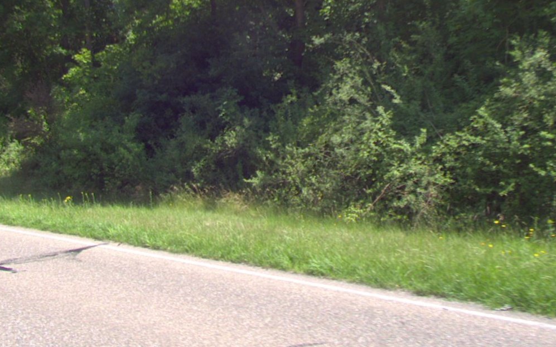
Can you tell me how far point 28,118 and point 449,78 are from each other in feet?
50.6

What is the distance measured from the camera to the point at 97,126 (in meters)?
16.3

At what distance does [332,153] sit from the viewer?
37.7ft

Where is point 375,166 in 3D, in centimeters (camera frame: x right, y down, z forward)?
(179, -13, 1070)

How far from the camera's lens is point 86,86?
19.0 meters

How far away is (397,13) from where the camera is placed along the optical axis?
13519 millimetres

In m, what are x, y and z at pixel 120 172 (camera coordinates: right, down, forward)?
(-4.12, -0.01, 14.19)

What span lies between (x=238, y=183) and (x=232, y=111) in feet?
6.21

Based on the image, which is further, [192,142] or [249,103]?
[249,103]

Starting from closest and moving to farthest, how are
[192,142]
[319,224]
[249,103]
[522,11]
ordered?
[319,224] < [522,11] < [192,142] < [249,103]

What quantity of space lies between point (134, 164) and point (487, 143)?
805 centimetres

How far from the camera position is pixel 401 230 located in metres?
9.16

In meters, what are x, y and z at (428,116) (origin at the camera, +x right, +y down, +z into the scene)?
(2.78, -1.06, 10.78)

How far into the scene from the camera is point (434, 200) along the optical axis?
9.62 meters

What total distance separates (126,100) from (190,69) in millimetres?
2248

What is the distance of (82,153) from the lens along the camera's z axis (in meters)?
14.0

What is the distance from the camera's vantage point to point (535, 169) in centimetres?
913

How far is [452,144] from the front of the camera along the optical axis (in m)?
9.98

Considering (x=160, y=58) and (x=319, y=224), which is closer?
(x=319, y=224)

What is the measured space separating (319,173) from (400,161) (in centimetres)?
202

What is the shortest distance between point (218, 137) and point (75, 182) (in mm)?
5441

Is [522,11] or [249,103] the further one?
[249,103]

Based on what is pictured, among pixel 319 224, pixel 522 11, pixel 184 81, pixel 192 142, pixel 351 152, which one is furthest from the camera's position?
pixel 184 81
